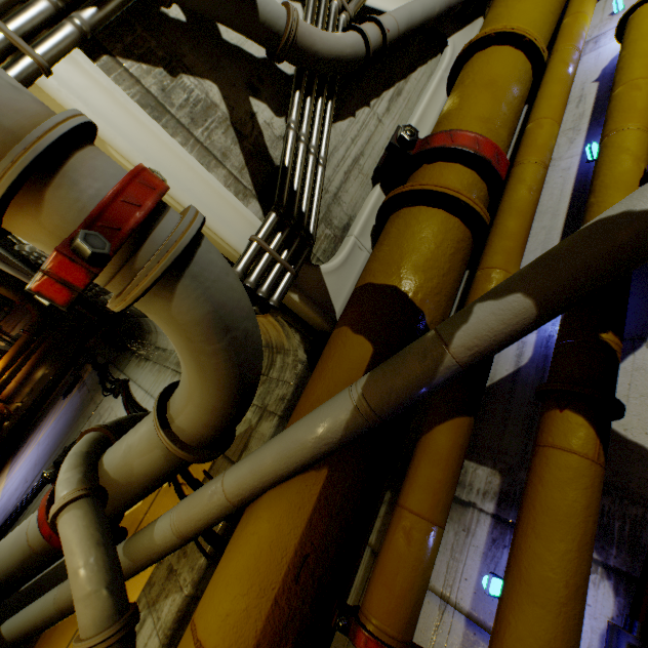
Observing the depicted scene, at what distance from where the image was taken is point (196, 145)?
6.93 ft

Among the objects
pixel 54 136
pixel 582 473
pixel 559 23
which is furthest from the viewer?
pixel 559 23

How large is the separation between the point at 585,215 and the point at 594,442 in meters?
1.31

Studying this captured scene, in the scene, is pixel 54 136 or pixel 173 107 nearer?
pixel 54 136

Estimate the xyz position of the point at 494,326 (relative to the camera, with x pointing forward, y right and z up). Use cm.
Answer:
(137, 72, -1)

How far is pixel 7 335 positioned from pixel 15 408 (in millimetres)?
3239

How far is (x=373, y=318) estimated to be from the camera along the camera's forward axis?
2147 mm

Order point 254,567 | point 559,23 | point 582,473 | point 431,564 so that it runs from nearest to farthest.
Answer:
point 582,473 → point 431,564 → point 254,567 → point 559,23

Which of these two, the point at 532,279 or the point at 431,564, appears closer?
the point at 532,279

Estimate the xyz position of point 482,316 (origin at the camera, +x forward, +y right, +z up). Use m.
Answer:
(1.40, 0.68, 0.03)

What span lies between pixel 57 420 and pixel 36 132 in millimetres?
10606

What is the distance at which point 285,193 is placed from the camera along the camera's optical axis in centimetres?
237

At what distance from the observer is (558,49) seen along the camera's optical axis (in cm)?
293

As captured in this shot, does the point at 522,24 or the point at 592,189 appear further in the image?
the point at 522,24

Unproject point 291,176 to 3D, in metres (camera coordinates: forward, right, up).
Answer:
(2.46, -0.24, 1.11)

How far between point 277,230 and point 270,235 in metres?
0.10

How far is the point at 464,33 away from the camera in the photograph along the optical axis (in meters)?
4.02

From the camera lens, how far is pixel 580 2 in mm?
3147

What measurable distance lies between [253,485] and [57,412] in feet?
36.2

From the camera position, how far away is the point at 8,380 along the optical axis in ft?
45.4

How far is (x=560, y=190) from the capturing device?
258cm

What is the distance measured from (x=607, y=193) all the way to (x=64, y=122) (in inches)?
103

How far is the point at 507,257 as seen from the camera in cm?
208
